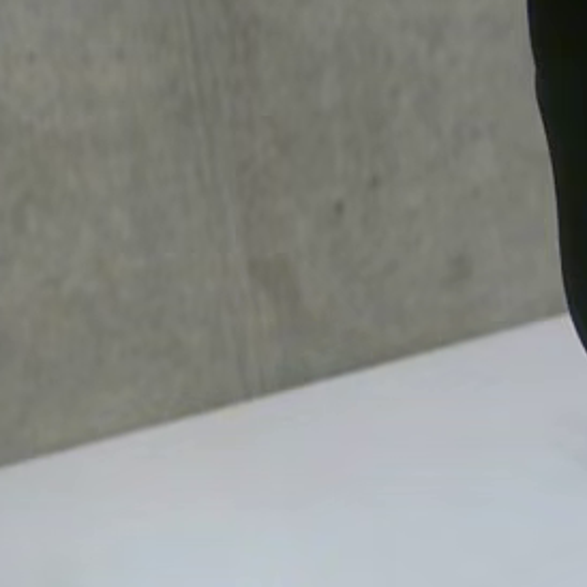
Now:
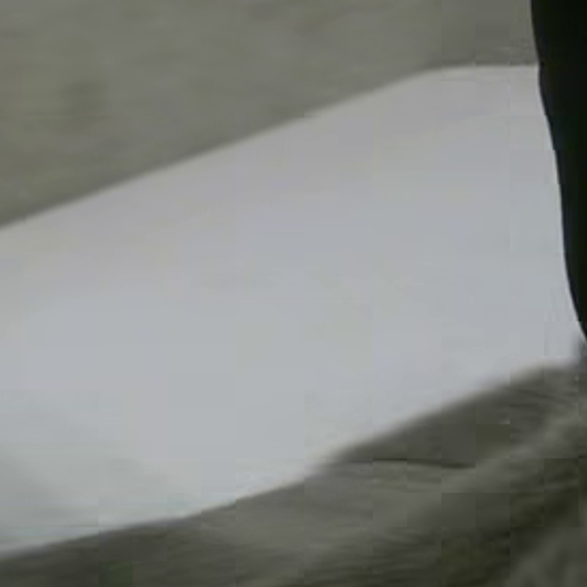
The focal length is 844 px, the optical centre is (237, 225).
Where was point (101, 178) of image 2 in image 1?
[451, 334]
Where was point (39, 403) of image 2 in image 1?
[401, 559]
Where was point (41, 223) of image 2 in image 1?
[399, 371]
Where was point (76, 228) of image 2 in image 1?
[428, 383]
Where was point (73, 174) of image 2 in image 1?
[429, 329]
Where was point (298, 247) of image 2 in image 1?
out of view
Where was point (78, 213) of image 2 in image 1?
[429, 366]
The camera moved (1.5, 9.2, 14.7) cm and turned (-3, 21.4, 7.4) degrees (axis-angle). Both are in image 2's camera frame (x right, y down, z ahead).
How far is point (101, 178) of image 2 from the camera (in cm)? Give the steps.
In image 1: (451, 334)
Lens distortion: small
Without the rotation = (451, 334) rotated by (3, -21.4, -7.4) degrees = (140, 279)
Parallax in y = 279 - 178 = 101 px
Pixels from centre = 279 - 225 = 54 px
Depth = (focal length * move down - pixels from centre * move ahead) / parallax = (844 * 9.2 - 54 * 14.7) / 101 = (7764.8 - 793.8) / 101 = 6971 / 101 = 69.0 cm
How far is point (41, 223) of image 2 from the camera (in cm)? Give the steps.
In image 1: (399, 371)
Lens distortion: small
Without the rotation = (399, 371) rotated by (3, -21.4, -7.4) degrees = (95, 324)
Parallax in y = 324 - 223 = 101 px
Pixels from centre = 324 - 225 = 99 px
Depth = (focal length * move down - pixels from centre * move ahead) / parallax = (844 * 9.2 - 99 * 14.7) / 101 = (7764.8 - 1455.3) / 101 = 6309.5 / 101 = 62.5 cm
